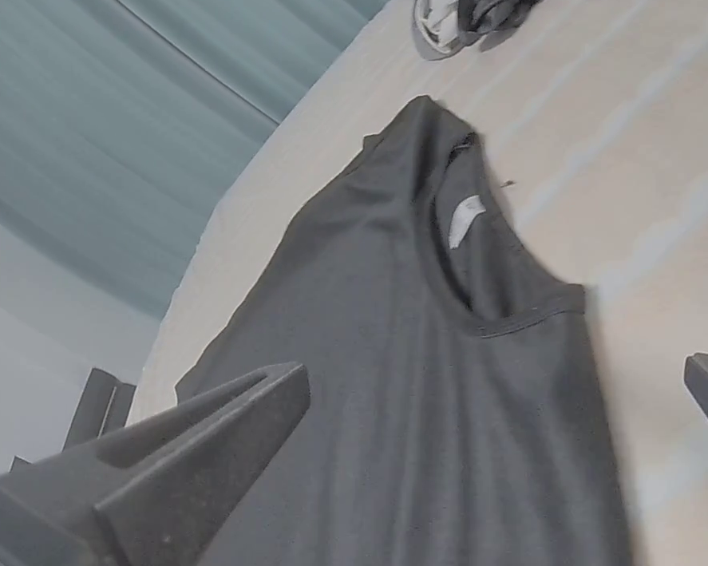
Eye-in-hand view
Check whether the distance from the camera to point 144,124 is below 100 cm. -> no
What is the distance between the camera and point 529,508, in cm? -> 15.0
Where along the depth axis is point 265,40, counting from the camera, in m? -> 1.468
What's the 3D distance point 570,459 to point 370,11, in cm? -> 164.0
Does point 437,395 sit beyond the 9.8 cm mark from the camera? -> yes
